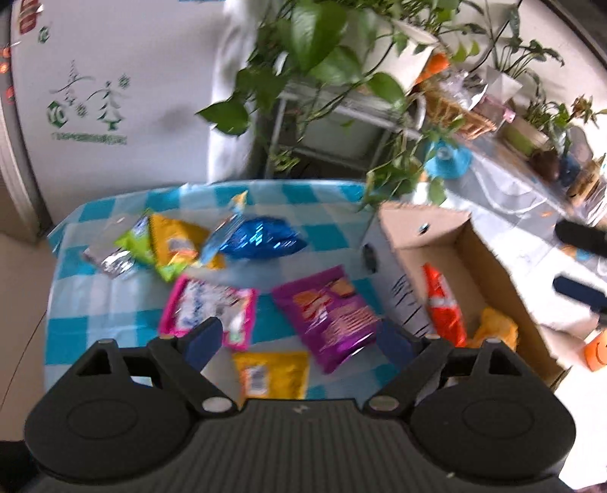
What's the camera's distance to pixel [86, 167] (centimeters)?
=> 41.3
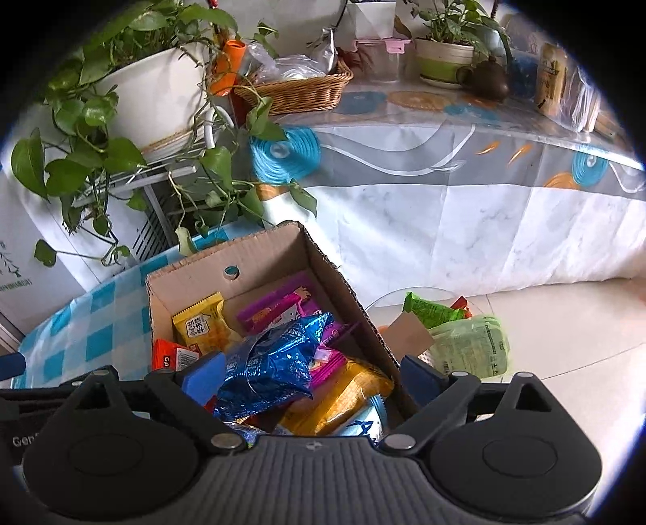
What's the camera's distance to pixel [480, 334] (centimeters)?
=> 41.9
